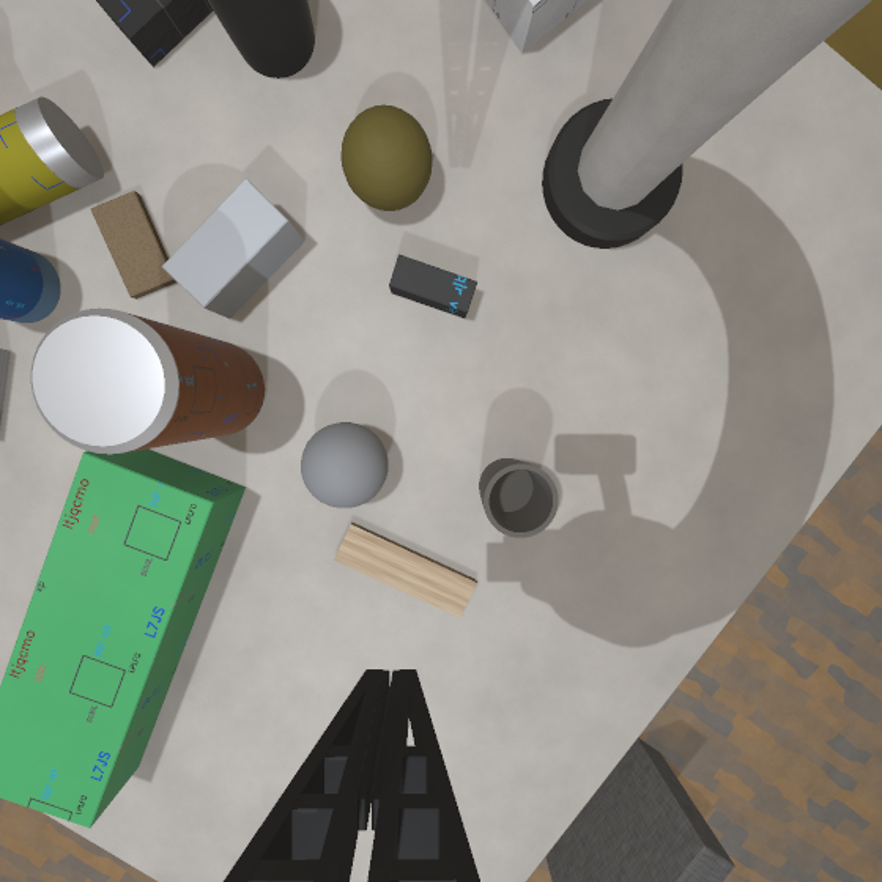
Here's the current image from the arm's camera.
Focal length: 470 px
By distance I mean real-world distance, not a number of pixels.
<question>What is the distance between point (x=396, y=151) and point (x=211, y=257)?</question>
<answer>13 cm.</answer>
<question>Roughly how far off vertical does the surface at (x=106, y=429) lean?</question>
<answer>90°.</answer>
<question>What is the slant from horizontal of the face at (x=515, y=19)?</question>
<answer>90°.</answer>
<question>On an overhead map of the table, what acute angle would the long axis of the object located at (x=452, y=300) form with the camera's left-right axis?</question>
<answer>18°.</answer>
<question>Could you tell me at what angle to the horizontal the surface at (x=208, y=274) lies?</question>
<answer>0°.</answer>
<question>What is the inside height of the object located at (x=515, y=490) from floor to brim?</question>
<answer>5 cm.</answer>
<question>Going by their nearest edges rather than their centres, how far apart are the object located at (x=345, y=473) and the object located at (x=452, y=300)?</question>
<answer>9 cm.</answer>
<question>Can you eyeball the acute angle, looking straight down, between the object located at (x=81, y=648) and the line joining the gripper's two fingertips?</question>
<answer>68°.</answer>
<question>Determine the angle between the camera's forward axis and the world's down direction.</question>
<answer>5°.</answer>
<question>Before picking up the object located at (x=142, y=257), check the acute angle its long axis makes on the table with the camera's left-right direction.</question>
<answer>68°.</answer>
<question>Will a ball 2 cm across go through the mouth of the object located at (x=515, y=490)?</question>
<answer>Yes.</answer>
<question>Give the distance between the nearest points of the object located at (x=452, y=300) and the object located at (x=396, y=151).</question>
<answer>3 cm.</answer>
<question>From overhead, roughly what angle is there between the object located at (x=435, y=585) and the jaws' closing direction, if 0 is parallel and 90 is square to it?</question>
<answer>25°.</answer>
